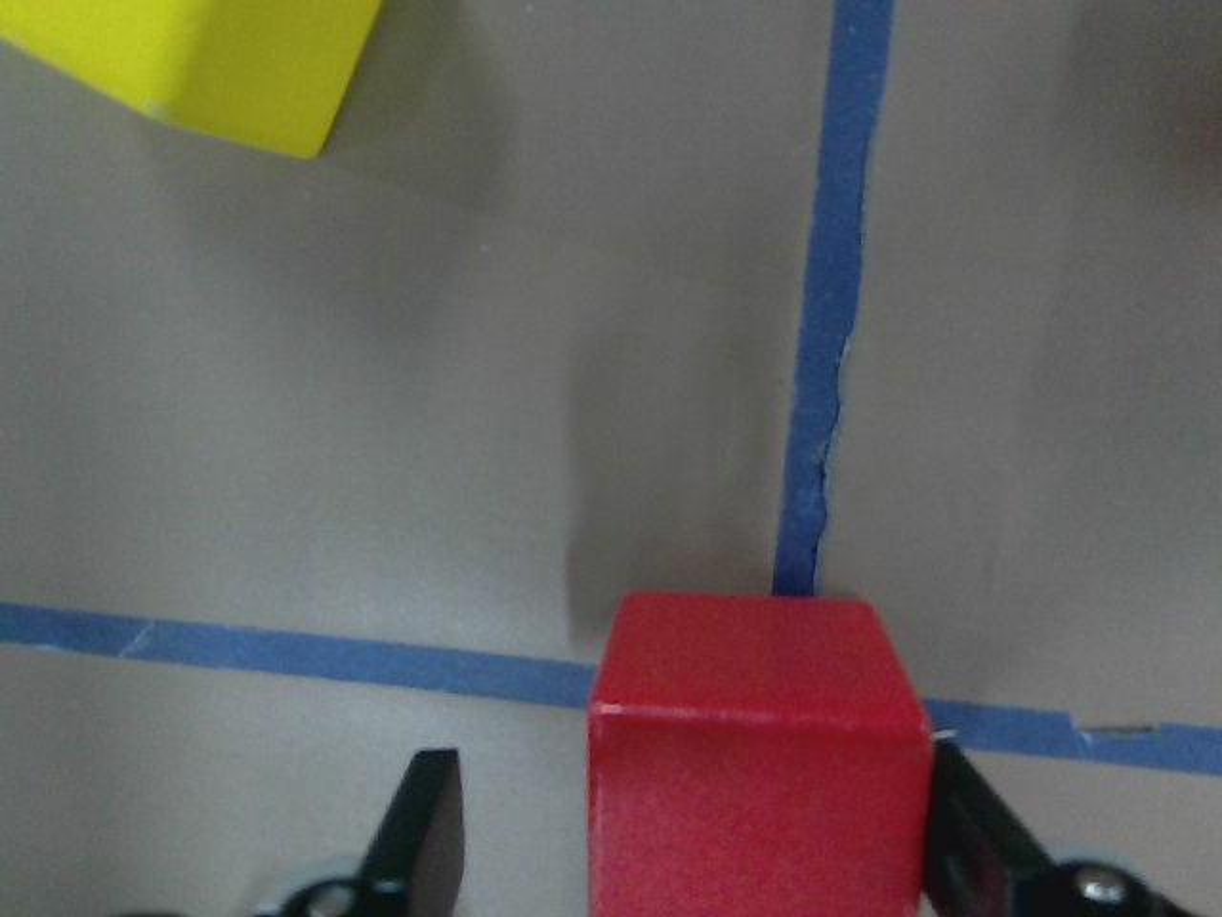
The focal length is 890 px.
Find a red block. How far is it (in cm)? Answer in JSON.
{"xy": [755, 755], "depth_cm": 13.0}
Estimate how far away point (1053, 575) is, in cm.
16.8
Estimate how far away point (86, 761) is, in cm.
20.3
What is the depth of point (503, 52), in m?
0.160
